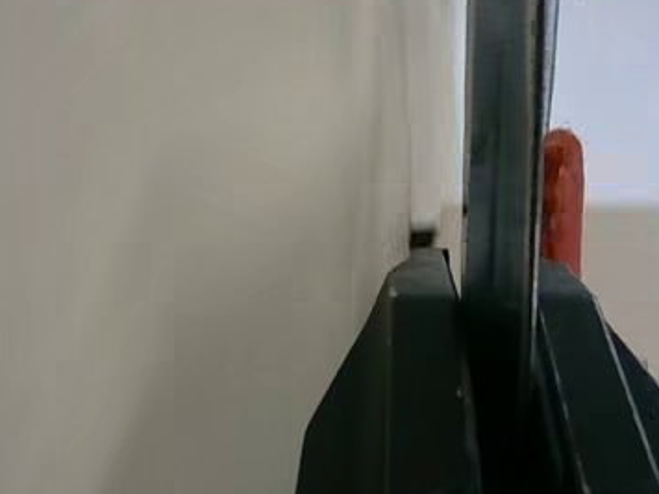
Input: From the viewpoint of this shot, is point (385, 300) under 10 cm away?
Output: Yes
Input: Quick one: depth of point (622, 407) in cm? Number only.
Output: 6.0
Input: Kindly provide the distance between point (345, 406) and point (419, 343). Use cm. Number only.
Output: 0.9
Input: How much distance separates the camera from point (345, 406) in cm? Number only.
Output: 6.6
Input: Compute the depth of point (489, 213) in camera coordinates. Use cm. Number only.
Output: 6.4
